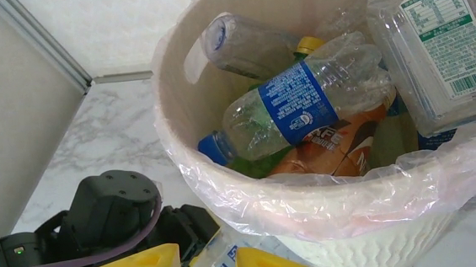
1. If the blue label near (299, 107) rolls and bumps the green-and-white label near (439, 13), does the green-and-white label near (439, 13) get pushed left or right as the camera sees it?
right
2. If the robot visits the blue label near (299, 107) first and then the green-and-white label near (439, 13), which way does it travel between them, left or right?
right
